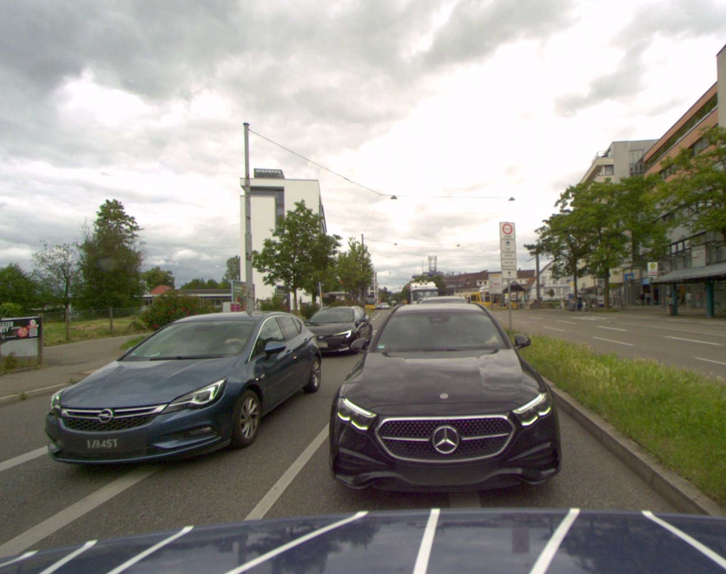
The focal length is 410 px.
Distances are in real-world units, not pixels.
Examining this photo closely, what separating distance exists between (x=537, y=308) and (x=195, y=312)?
1662 inches

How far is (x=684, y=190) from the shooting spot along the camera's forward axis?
23.9m

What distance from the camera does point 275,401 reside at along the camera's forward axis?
566cm

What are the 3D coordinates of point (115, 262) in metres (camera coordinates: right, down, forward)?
(-27.48, -2.68, 53.67)

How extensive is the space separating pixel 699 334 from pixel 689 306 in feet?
75.4

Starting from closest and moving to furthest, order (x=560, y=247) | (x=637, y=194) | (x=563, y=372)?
(x=563, y=372) < (x=637, y=194) < (x=560, y=247)

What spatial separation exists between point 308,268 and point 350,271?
62.1 ft

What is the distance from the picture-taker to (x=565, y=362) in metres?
7.19

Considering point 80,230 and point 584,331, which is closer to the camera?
point 584,331

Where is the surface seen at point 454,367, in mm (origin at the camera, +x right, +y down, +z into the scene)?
(948, 813, 4017)

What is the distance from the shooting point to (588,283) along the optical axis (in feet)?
216

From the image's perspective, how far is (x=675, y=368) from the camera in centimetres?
844

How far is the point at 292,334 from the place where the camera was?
22.9 ft

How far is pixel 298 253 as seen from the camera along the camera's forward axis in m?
29.2

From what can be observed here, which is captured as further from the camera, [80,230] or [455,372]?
[80,230]

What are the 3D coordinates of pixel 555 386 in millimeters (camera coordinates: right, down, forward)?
(3156, 1629, 6203)

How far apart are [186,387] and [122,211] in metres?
63.8

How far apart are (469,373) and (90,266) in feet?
188

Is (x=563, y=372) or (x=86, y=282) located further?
(x=86, y=282)

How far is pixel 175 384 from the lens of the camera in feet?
14.9

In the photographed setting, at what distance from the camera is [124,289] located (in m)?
53.9

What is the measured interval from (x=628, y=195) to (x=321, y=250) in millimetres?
27068

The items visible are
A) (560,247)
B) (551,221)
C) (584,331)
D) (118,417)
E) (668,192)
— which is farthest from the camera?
(551,221)
